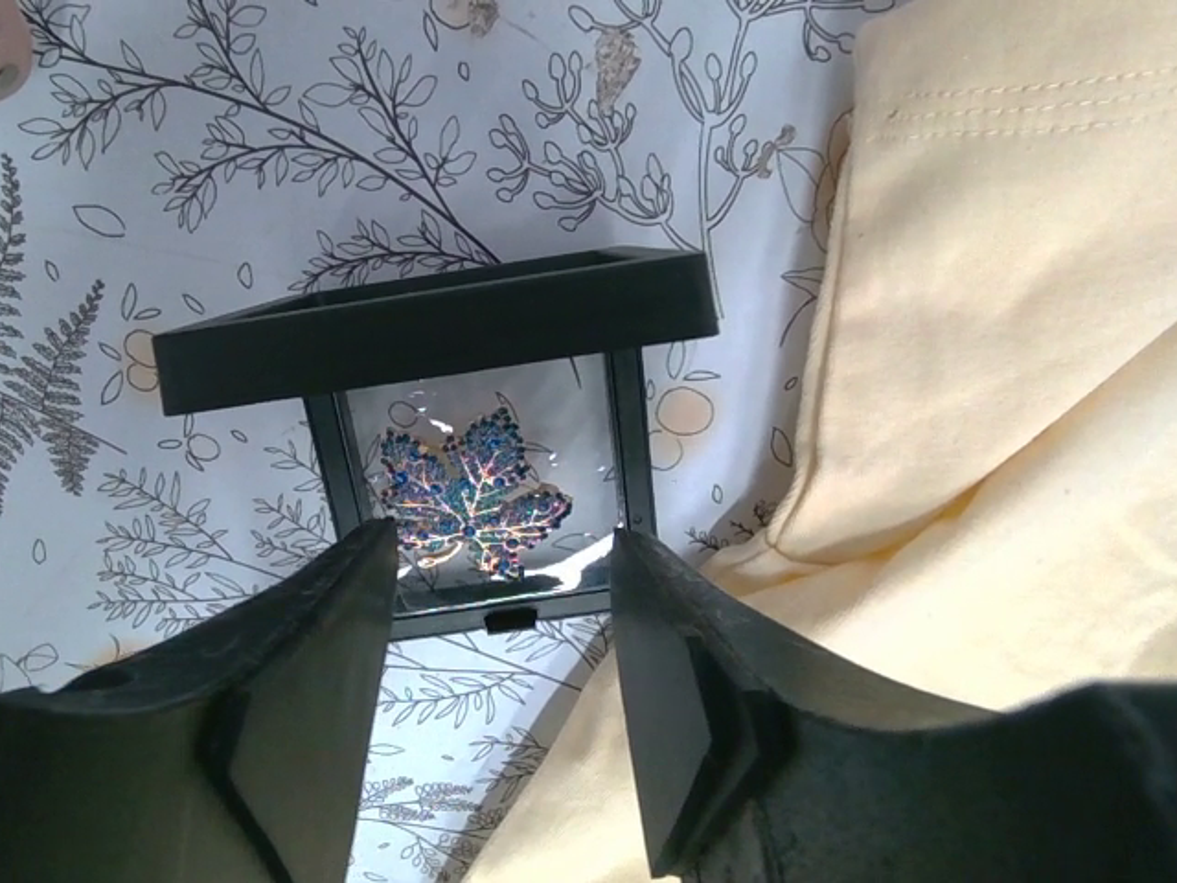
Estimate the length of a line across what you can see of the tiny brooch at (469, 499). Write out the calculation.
Actual size: about 3.5 cm
Endpoints: (393, 514), (548, 485)
Apparent size = sqrt((548 - 393)^2 + (514 - 485)^2) = 158 px
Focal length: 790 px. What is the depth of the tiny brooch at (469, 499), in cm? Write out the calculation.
Depth = focal length * actual size / apparent size = 790 * 3.5 / 158 = 17.5 cm
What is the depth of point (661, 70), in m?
0.151
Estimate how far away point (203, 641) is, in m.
0.090
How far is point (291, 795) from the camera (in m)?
0.086
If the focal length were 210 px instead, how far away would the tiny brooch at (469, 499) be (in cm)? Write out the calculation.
Depth = focal length * actual size / apparent size = 210 * 3.5 / 158 = 4.7 cm
